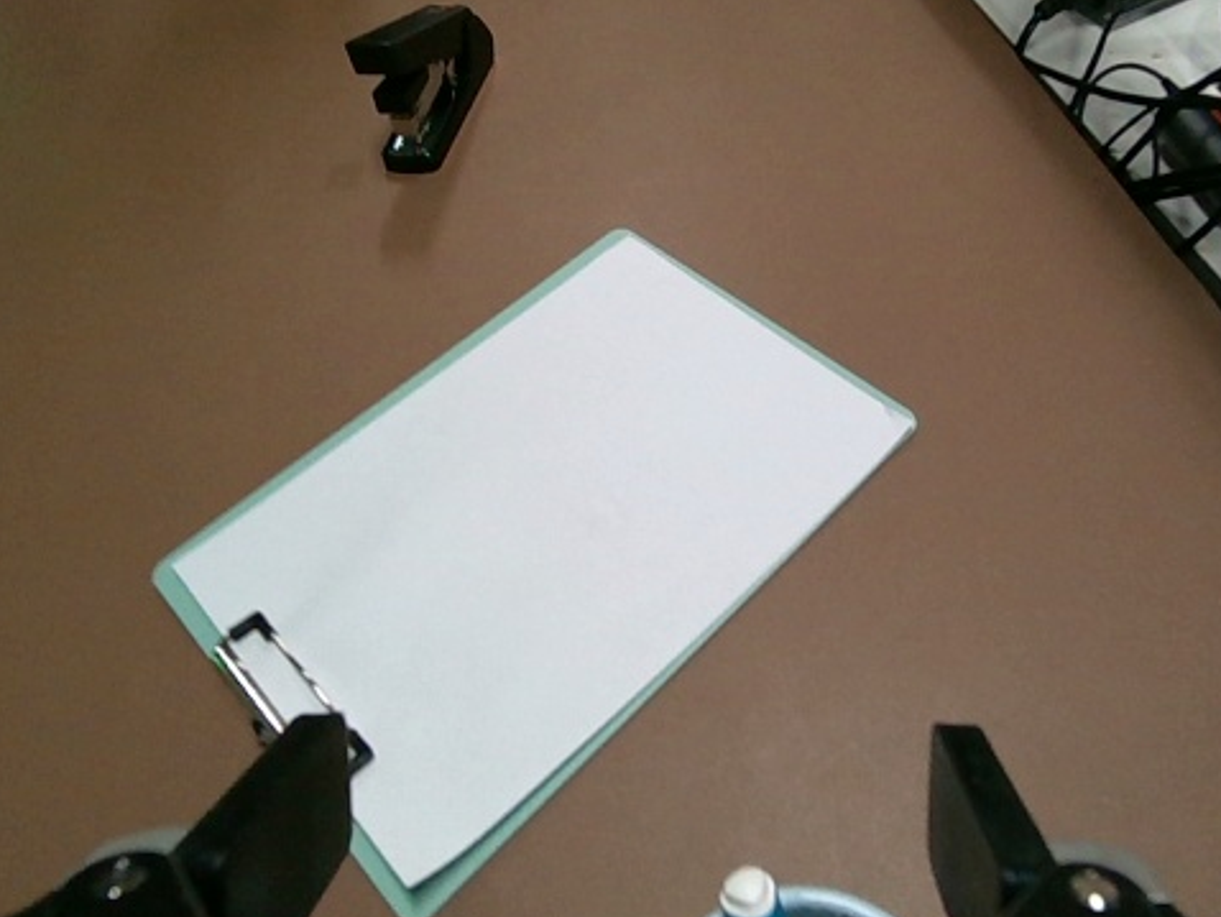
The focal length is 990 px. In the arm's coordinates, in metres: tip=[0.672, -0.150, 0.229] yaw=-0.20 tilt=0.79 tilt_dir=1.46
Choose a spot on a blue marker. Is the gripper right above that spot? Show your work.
Blue marker: at (749, 905)
Spot straight below the gripper: (714, 899)
Gap right in the image ≈ 0.010 m
Gap up in the image ≈ -0.002 m
Image right, in the arm's axes = (cos(yaw), sin(yaw)) = (cos(-0.20), sin(-0.20)) = (0.980, -0.199)
Image up, in the arm's axes = (-sin(yaw), cos(yaw)) = (0.199, 0.980)
Move = gap right × image right + gap up × image up = 0.010 × (0.980, -0.199) + (-0.002) × (0.199, 0.980) = (0.009, -0.004) m
Goal = tip + move = (0.672, -0.150) + (0.009, -0.004) = (0.681, -0.154) m
Length of the move = √(0.009² + (-0.004)²) = 0.010 m
Lined up (within 0.02 m)? 0.010 < 0.02, so yes
